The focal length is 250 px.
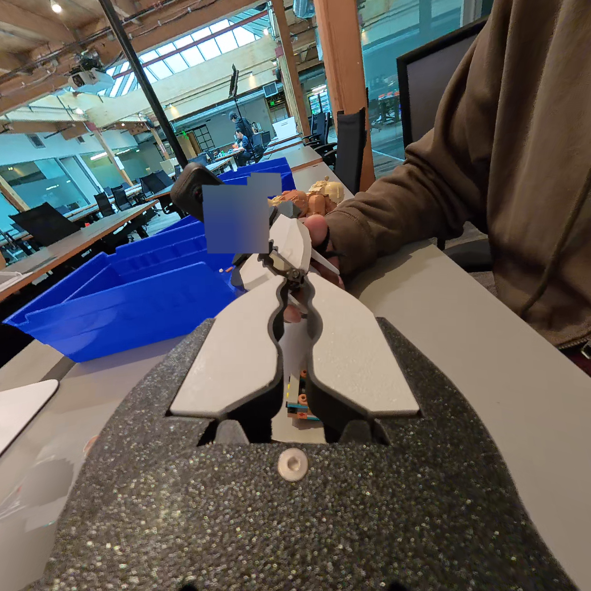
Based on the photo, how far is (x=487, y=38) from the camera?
0.247m

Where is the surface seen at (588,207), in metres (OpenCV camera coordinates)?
(0.215, -0.065, 0.182)

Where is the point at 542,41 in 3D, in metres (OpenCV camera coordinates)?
(0.205, -0.210, 0.205)

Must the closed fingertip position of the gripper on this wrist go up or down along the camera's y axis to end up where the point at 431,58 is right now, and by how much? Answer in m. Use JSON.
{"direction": "up", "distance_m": 0.628}

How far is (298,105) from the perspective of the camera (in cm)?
488.9

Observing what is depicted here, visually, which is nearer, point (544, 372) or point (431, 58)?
point (544, 372)

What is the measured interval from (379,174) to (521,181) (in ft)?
12.801

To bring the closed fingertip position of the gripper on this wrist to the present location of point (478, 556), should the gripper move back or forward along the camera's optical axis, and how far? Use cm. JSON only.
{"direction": "back", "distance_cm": 10.5}

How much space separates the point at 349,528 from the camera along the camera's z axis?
0.137 ft

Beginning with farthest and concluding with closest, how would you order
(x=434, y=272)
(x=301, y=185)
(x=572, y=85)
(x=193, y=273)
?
(x=301, y=185) > (x=434, y=272) > (x=193, y=273) > (x=572, y=85)

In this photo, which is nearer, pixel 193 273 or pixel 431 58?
pixel 193 273

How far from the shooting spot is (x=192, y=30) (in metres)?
4.350

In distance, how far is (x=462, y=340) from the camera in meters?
0.226

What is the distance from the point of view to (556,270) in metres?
0.208

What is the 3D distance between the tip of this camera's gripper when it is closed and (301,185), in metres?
1.178

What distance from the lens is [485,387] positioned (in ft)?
0.619

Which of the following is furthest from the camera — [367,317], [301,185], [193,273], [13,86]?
[13,86]

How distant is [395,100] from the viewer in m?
4.359

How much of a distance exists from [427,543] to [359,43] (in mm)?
1885

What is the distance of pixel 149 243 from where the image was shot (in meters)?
0.479

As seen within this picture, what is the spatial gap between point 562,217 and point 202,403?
0.291 metres

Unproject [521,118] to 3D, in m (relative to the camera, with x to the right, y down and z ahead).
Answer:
(0.212, -0.166, 0.233)

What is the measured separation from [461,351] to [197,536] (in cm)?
24.1

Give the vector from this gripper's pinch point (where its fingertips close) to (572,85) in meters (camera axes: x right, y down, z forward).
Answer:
(0.205, -0.146, 0.039)

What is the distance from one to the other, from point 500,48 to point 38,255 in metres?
2.833

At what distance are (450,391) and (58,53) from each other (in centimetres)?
694.4

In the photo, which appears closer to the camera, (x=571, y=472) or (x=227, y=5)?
(x=571, y=472)
